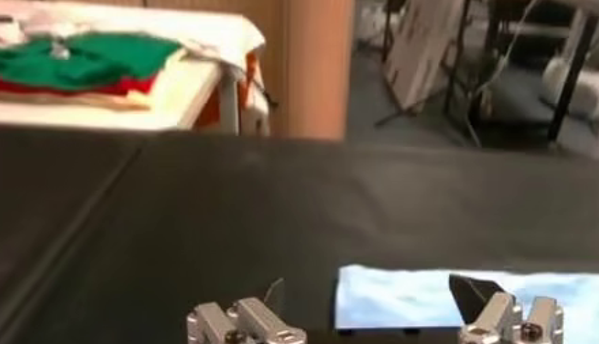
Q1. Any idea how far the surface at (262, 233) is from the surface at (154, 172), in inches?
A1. 5.1 inches

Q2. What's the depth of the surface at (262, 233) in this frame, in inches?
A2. 13.7 inches

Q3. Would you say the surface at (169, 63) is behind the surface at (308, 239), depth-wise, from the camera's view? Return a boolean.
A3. true

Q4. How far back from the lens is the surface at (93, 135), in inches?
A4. 18.4 inches

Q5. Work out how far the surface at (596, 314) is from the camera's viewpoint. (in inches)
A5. 10.7 inches

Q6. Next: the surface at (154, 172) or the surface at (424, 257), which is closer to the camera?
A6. the surface at (424, 257)

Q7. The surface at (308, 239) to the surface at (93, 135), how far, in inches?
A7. 10.2 inches

